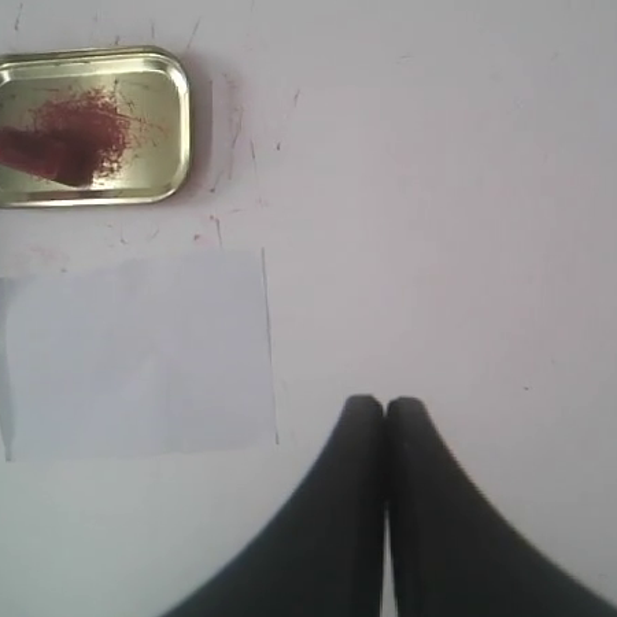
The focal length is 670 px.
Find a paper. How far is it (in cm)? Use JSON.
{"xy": [135, 359], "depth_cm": 37.3}
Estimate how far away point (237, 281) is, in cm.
36.9
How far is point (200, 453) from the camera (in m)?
0.364
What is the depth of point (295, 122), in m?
0.373
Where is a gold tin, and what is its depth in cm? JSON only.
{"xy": [6, 89], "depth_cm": 39.1}
